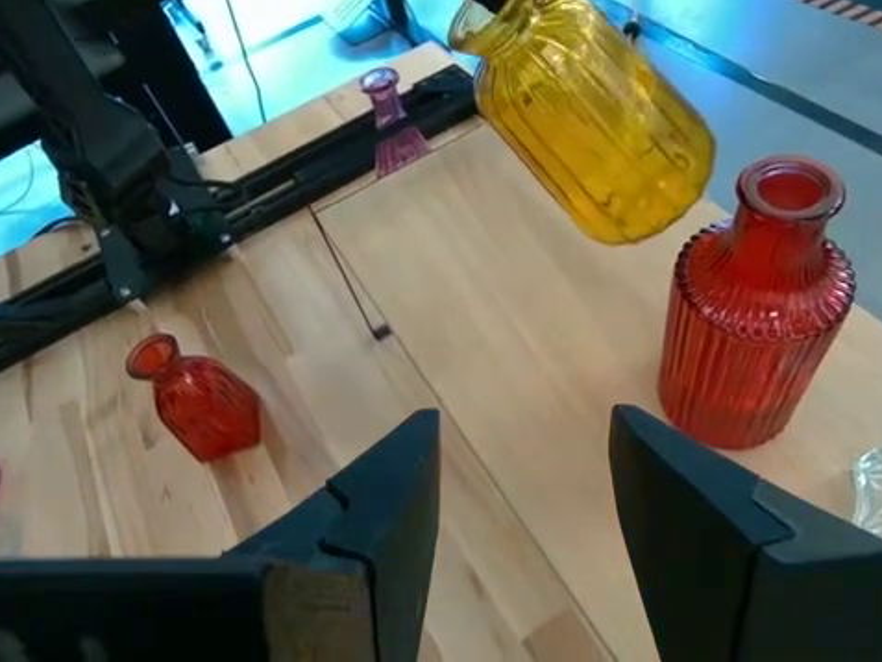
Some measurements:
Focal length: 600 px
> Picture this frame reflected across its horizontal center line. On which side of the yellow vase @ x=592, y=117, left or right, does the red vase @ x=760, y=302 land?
right
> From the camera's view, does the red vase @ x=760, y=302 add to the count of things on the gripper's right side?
yes
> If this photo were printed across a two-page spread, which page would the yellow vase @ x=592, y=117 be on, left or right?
right
